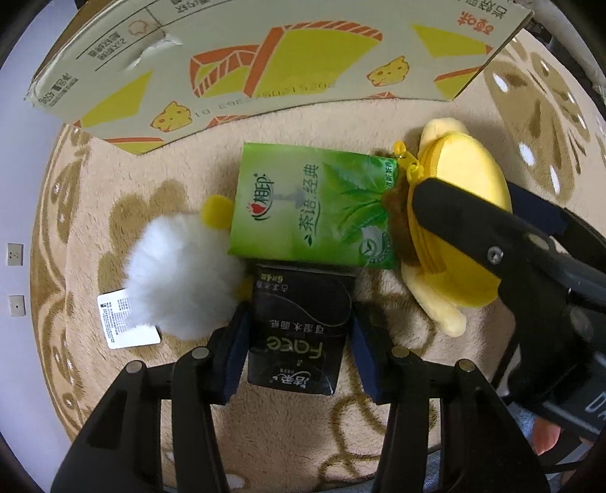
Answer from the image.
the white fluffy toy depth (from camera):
8.6 centimeters
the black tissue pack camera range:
10.1 centimeters
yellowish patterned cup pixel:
Yellowish patterned cup not visible
